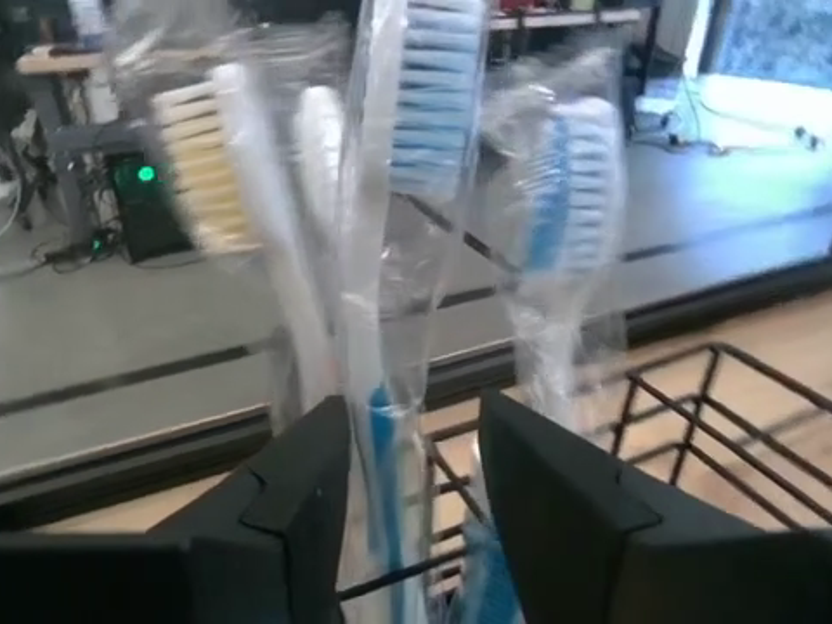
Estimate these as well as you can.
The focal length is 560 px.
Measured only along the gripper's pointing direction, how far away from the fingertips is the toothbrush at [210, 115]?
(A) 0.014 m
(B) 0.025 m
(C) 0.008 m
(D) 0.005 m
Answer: (B) 0.025 m
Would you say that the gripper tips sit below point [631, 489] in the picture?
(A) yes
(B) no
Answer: (B) no
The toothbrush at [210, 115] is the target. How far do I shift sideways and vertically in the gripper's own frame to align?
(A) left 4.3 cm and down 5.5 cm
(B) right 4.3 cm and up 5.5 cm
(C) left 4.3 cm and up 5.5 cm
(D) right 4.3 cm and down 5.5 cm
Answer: (C) left 4.3 cm and up 5.5 cm
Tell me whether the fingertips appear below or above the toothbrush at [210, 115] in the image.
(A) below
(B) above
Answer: (A) below
